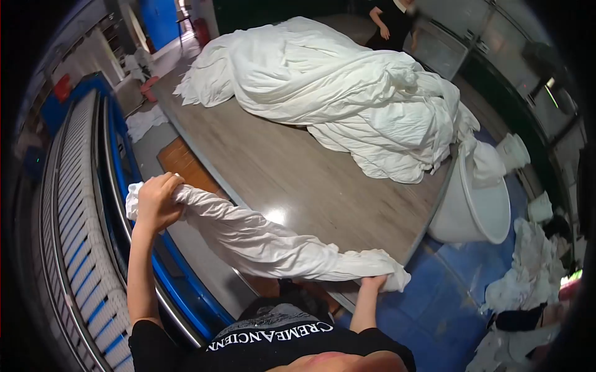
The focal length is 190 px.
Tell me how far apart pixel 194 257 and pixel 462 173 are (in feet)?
6.45

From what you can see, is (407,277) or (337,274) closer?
(337,274)

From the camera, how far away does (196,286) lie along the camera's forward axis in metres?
1.05

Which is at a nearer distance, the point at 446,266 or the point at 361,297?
the point at 361,297

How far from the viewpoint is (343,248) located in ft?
2.65

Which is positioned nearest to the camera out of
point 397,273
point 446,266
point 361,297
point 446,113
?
point 361,297

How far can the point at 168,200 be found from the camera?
292 millimetres

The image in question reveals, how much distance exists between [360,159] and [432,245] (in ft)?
3.81

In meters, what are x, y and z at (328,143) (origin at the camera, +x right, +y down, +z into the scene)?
(0.147, -0.257, 1.005)

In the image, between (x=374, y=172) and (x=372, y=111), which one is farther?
(x=374, y=172)

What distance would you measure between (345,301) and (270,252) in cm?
47.4

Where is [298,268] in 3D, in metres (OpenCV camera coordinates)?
(-0.010, 0.247, 0.580)

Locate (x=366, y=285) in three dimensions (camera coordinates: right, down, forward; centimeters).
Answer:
(21.1, 30.8, 54.4)

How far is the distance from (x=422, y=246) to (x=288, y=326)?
5.064 ft

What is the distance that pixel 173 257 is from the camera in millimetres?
1043

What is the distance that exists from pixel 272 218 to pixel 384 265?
524 millimetres

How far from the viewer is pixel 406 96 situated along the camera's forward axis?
2.408ft

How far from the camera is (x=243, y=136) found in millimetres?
1005

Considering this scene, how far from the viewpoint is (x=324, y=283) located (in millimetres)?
784

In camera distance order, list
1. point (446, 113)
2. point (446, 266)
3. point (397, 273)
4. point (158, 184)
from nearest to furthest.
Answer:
point (158, 184) < point (397, 273) < point (446, 113) < point (446, 266)

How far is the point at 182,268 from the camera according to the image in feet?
3.48

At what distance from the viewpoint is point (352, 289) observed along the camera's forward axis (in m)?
0.77

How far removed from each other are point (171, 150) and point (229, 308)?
5.100ft
